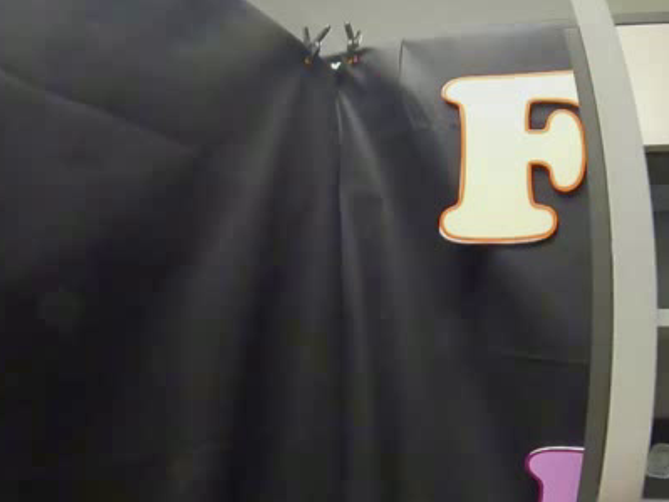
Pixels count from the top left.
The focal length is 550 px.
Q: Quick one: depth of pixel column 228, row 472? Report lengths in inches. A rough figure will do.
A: 24 in.
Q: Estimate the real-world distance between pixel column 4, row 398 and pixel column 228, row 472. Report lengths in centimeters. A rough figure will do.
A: 32 cm.
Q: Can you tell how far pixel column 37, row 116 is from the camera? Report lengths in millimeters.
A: 471 mm.
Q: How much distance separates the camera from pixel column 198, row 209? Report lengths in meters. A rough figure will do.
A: 0.67 m.
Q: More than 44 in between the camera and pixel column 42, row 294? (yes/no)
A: No.
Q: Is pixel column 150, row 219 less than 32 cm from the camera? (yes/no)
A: No.
